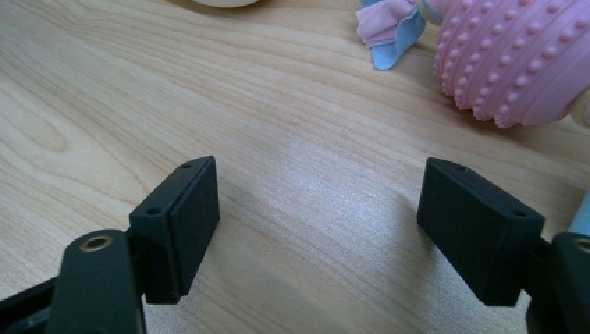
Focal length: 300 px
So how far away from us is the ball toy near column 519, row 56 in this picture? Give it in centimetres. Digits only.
8.8
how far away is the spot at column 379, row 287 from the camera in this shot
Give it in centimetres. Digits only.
9.3
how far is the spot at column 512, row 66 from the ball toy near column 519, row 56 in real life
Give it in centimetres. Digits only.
0.3
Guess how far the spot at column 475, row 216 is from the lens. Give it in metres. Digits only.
0.069
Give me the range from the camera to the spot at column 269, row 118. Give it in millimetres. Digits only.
124
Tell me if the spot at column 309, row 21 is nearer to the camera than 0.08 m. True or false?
false
